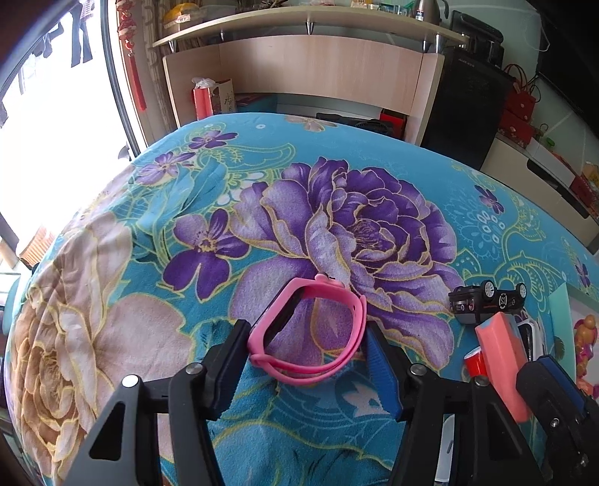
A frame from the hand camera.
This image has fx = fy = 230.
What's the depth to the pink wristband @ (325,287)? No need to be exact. 123 mm
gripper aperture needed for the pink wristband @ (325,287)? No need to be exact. 48 mm
